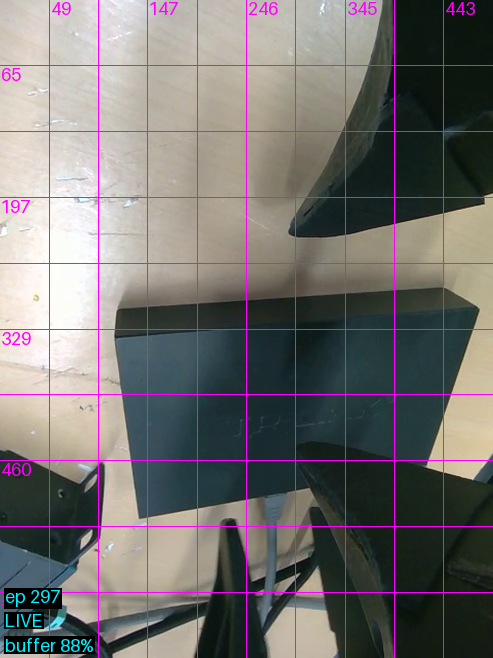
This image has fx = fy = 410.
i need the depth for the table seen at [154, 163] Approximately 5.6 in
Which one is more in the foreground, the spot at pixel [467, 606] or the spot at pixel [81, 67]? The spot at pixel [467, 606]
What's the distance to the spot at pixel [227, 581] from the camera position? Approximately 7.4 in
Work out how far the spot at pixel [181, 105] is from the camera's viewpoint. Approximately 5.4 in
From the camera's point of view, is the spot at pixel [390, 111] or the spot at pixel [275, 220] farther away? The spot at pixel [275, 220]
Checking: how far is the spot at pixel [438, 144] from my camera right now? Approximately 2.9 in
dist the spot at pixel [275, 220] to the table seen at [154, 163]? Approximately 2.0 in
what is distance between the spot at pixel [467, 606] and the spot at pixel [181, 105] Approximately 5.9 in
